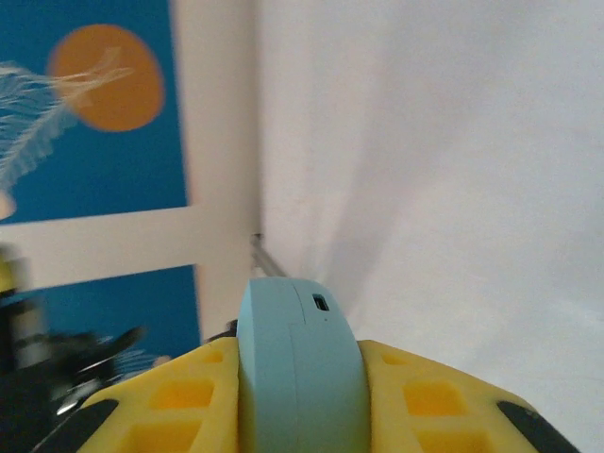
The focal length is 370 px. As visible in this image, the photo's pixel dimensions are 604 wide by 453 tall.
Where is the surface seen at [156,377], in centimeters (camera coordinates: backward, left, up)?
(-7.2, 2.8, -2.9)

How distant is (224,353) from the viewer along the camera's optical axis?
82mm

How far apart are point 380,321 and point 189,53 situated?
1.757 ft

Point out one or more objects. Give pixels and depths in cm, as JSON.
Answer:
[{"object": "charging case", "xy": [301, 368], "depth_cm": 7.2}]

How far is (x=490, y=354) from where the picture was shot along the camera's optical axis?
262 millimetres

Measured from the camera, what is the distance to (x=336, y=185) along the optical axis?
0.437m

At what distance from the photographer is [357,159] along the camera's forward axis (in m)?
0.389

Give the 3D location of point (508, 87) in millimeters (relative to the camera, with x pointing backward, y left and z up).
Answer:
(-226, -128, 86)

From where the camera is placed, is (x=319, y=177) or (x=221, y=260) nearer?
(x=319, y=177)

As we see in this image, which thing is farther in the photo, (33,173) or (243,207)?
(243,207)

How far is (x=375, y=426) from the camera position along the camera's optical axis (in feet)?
0.225

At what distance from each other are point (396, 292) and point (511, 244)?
13.6 centimetres

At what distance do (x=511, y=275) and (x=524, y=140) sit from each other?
0.086 m

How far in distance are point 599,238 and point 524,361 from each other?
0.314ft

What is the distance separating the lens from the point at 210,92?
662 millimetres

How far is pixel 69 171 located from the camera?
613 mm

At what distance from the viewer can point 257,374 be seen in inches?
2.76
